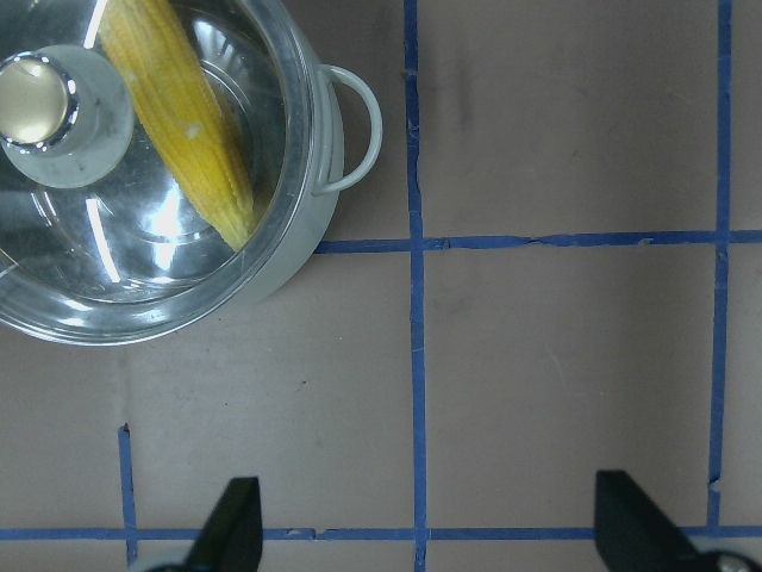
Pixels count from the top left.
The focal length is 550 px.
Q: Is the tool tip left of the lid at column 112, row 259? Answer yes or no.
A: No.
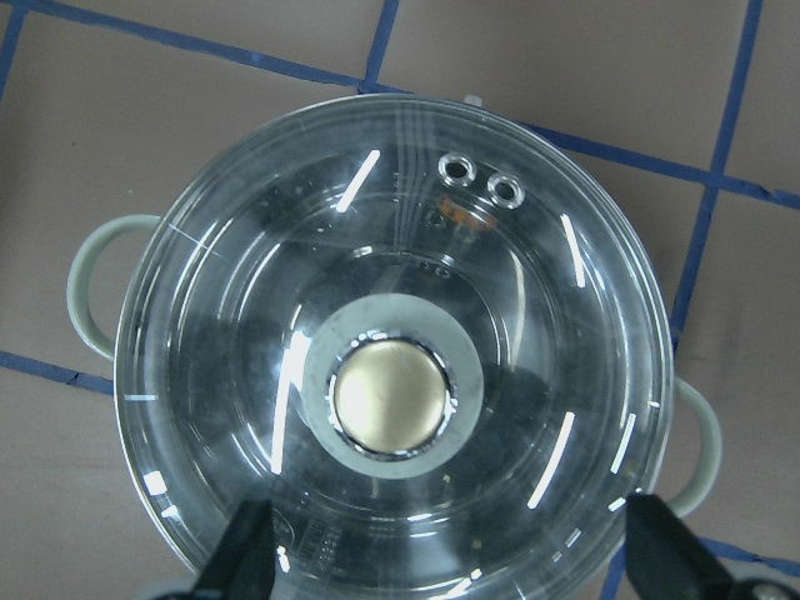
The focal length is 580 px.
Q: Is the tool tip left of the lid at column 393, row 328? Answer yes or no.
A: No.
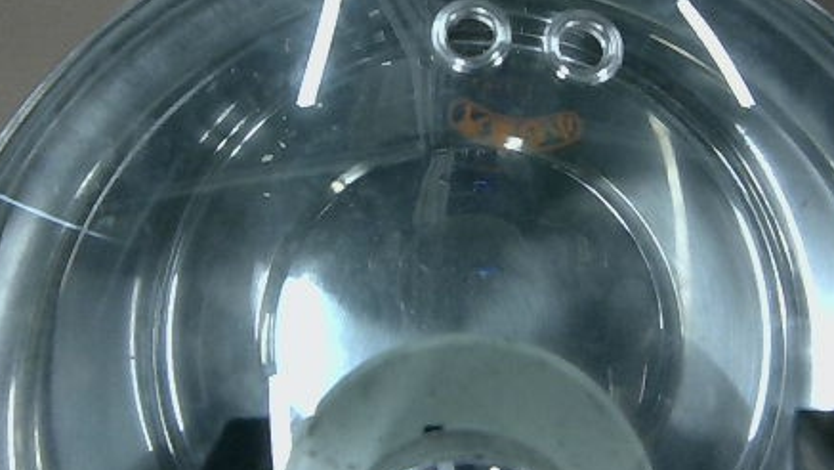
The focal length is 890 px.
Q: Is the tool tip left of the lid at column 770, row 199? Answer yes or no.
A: Yes.
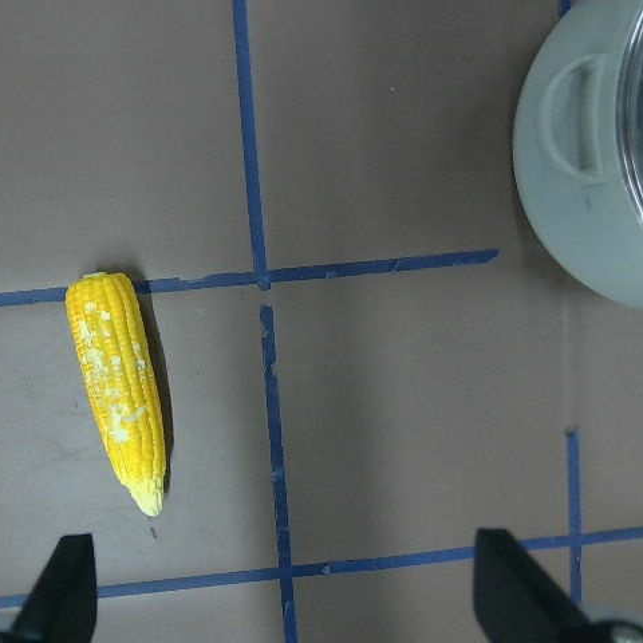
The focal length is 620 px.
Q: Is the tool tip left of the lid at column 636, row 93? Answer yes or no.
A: Yes.
